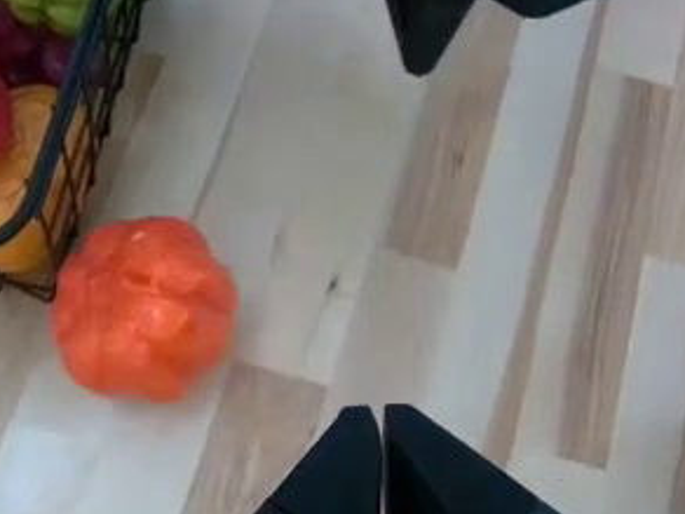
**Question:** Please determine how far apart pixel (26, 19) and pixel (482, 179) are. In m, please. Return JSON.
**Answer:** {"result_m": 0.226}

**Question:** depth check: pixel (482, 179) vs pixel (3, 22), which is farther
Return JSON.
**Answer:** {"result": "pixel (482, 179)"}

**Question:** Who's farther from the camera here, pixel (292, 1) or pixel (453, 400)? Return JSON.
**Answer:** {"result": "pixel (292, 1)"}

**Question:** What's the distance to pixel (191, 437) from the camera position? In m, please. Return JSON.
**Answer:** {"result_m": 0.337}

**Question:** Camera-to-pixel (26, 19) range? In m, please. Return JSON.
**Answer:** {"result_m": 0.316}

